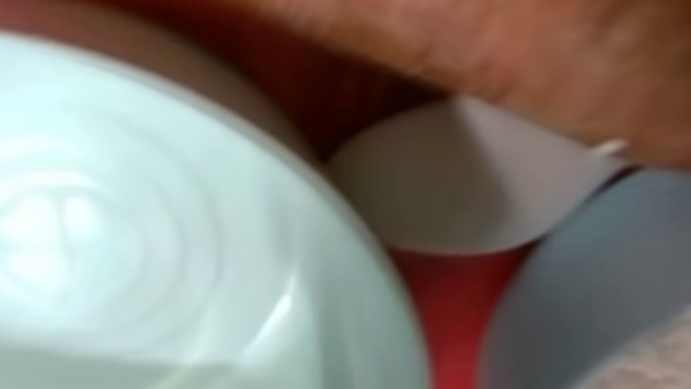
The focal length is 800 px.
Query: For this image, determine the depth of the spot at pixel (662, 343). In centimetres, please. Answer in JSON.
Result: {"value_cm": 15.7}
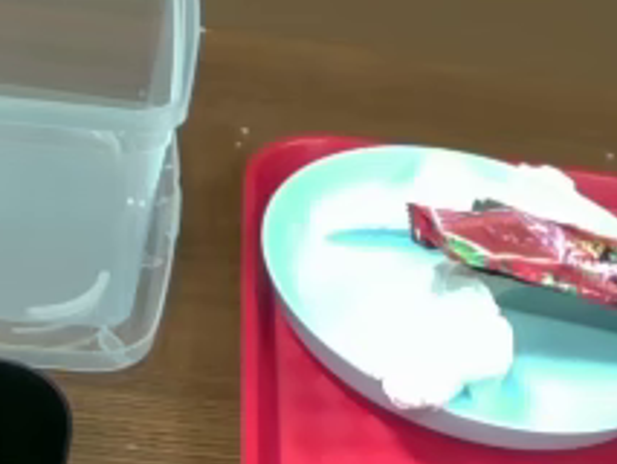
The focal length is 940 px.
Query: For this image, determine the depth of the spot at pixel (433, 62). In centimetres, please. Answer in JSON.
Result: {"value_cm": 61.9}
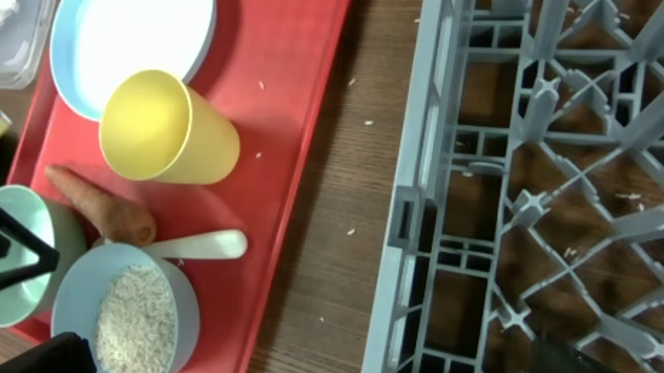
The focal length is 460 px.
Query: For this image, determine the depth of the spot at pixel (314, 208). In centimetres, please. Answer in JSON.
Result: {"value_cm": 34.1}
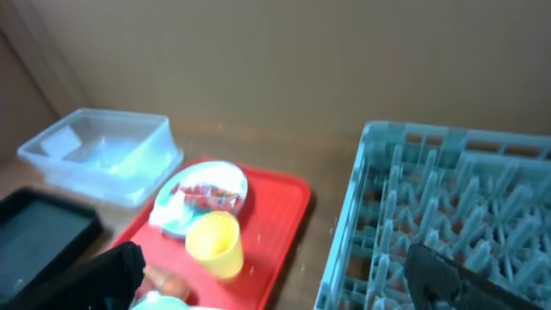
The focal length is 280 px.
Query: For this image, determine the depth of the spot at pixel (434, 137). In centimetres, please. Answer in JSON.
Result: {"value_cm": 48.1}
